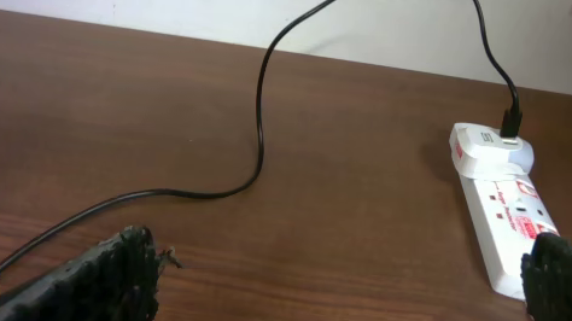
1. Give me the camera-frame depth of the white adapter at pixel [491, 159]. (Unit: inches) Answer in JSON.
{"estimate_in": 14.1}
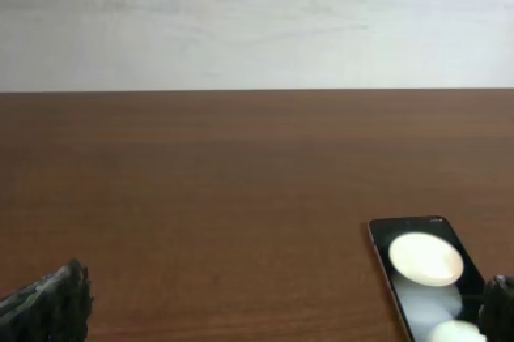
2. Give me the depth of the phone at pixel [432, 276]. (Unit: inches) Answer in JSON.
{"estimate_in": 12.3}
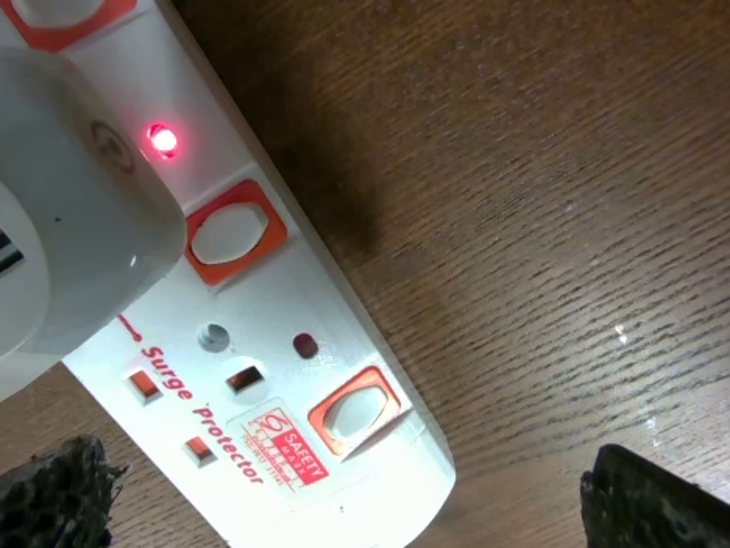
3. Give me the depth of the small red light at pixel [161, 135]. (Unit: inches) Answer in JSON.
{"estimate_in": 4.1}
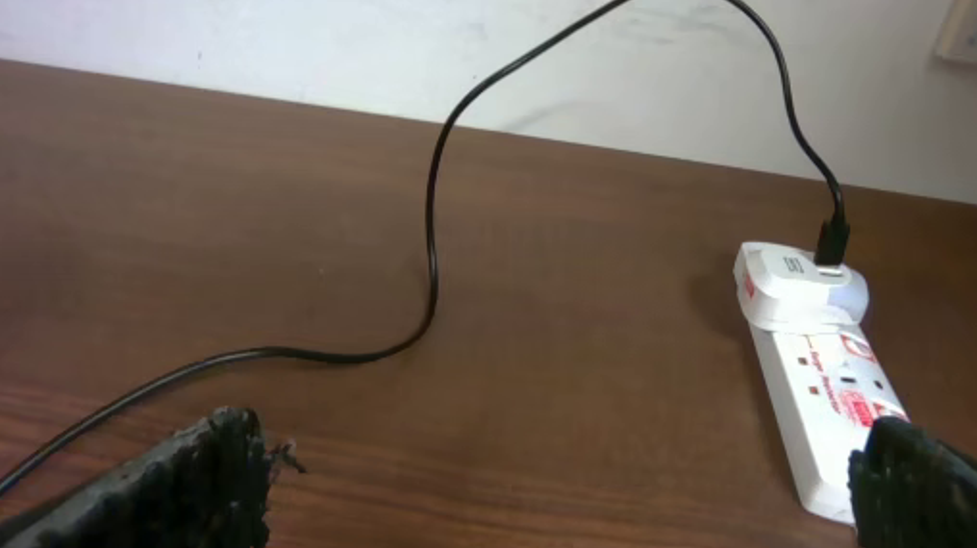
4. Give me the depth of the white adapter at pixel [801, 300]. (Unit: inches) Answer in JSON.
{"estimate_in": 14.1}
